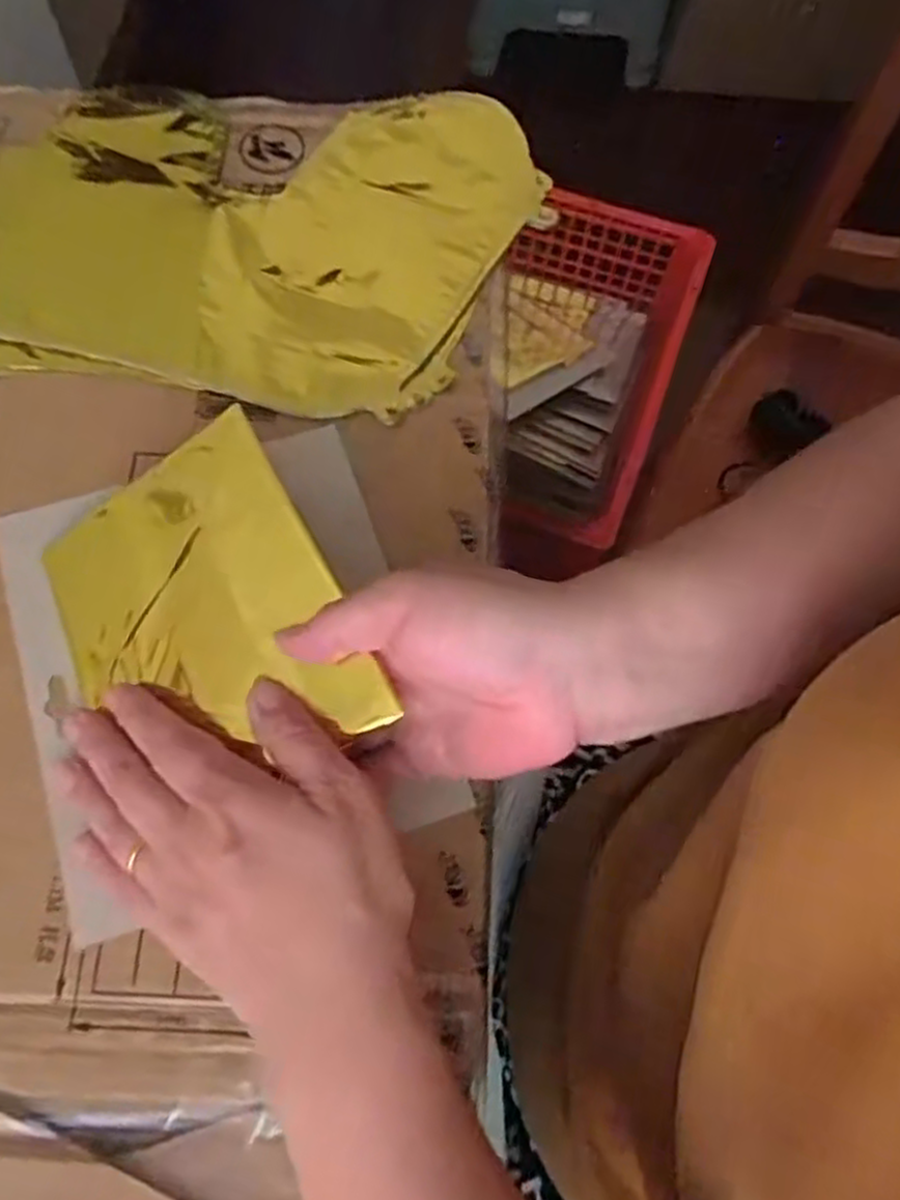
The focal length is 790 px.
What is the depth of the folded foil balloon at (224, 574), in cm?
31.0
